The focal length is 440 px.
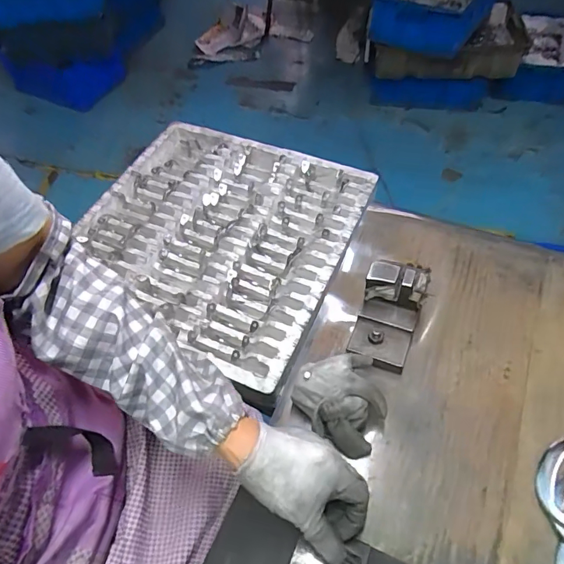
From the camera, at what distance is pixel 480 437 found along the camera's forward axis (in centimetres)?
44.2

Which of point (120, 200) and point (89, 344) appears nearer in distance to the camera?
point (89, 344)

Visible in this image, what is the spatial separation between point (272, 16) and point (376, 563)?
270.3 centimetres

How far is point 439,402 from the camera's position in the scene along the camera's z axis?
1.525 feet

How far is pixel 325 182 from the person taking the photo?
3.368ft

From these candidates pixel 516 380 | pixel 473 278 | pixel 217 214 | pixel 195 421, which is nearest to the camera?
pixel 195 421

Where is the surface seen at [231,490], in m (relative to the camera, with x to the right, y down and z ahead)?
(-0.057, 0.237, 0.505)

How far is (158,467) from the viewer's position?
0.487 meters

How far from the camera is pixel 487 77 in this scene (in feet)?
6.087

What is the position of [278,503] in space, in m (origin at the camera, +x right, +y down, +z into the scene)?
(-0.003, 0.176, 0.353)

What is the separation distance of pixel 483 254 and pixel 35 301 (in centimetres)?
50.1

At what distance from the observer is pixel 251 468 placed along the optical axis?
0.354m

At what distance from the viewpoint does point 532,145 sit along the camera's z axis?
6.011 ft

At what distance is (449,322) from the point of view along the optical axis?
19.93 inches

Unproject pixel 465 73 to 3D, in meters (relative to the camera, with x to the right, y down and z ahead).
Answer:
(0.753, -0.854, 1.823)

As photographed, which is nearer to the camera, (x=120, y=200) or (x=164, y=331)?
(x=164, y=331)

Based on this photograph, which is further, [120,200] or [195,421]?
[120,200]

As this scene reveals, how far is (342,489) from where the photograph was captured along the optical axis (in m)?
0.374

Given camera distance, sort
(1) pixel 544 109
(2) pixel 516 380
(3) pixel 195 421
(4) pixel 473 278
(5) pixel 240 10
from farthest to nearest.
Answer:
(5) pixel 240 10 → (1) pixel 544 109 → (4) pixel 473 278 → (2) pixel 516 380 → (3) pixel 195 421

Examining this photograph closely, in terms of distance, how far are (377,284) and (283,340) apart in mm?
327

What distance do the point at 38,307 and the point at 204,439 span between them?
0.171m

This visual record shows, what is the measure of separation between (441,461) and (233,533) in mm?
210

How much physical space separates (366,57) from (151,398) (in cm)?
179.7
